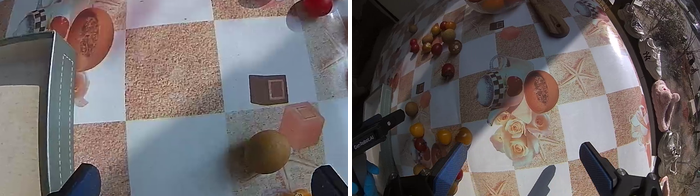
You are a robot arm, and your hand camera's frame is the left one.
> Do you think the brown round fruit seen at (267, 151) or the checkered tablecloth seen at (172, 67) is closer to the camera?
Looks like the brown round fruit.
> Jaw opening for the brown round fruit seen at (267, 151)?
Roughly 2.8 cm.
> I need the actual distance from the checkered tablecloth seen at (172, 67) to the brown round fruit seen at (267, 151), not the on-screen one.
approx 8.1 cm
